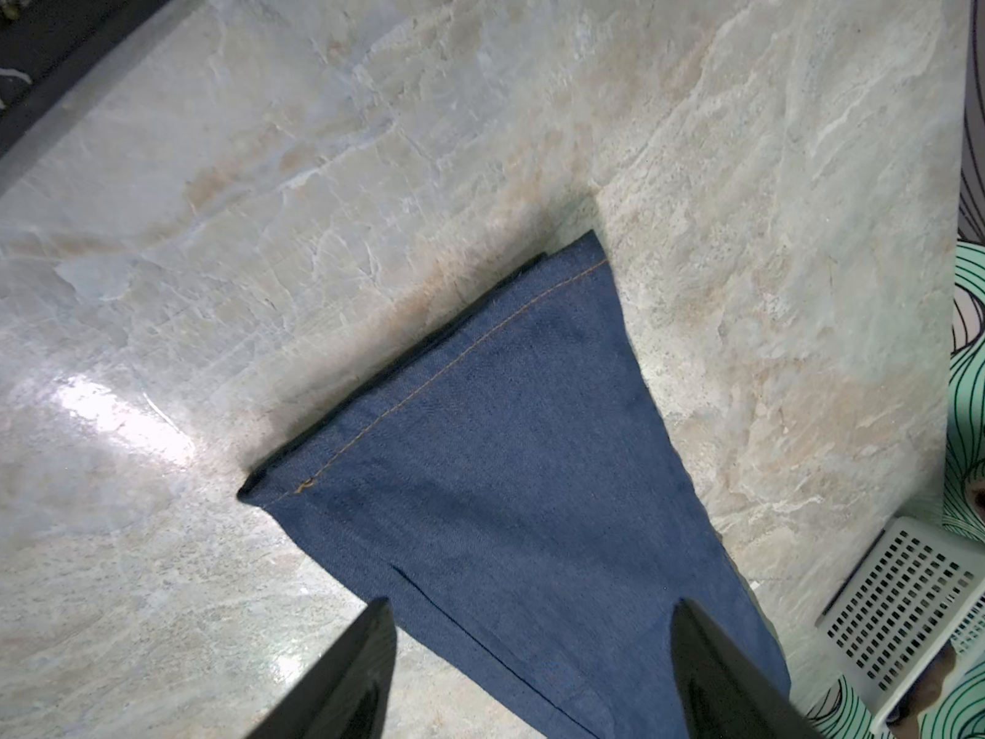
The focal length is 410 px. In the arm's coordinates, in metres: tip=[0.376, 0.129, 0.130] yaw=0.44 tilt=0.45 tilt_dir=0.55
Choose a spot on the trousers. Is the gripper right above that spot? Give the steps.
Trousers: pixel (493, 460)
Going straight down, the gripper lands at: (427, 396)
Error right in the image ~ 0.031 m
Error up in the image ~ -0.043 m
Image right, in the arm's axes = (cos(yaw), sin(yaw)) = (cos(0.44), sin(0.44)) = (0.905, 0.426)
Image up, in the arm's axes = (-sin(yaw), cos(yaw)) = (-0.426, 0.905)
Move = error right * image right + error up * image up = 0.031 * (0.905, 0.426) + (-0.043) * (-0.426, 0.905) = (0.046, -0.026) m
Goal = tip + move = (0.376, 0.129) + (0.046, -0.026) = (0.422, 0.103) m
Distance to move = sqrt(0.046**2 + (-0.026)**2) = 0.053 m
Lined up (within 0.02 m)? 0.053 >= 0.02, so no
